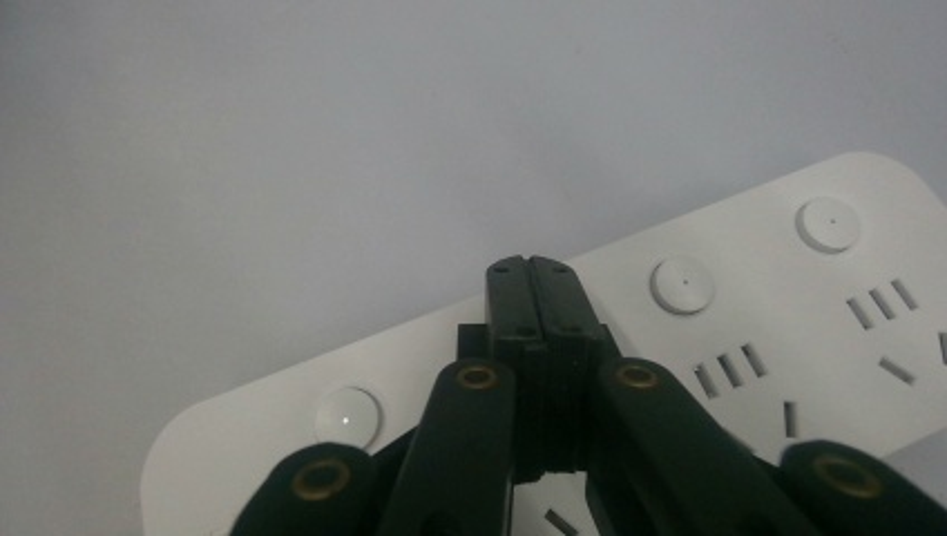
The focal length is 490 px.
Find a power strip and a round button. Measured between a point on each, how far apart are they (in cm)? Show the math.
Power strip: at (778, 293), depth ≈ 11.3 cm
Round button: at (682, 282), depth ≈ 11.3 cm
Difference in the image plane ≈ 2.3 cm
Depth difference = 11.3 - 11.3 = 0.0 cm
Total distance = √(difference in the image plane² + depth difference²) = √(2.3² + 0.0²) = 2.3 cm
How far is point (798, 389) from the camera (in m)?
0.105
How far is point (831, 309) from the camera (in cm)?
11.2
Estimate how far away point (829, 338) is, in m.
0.109
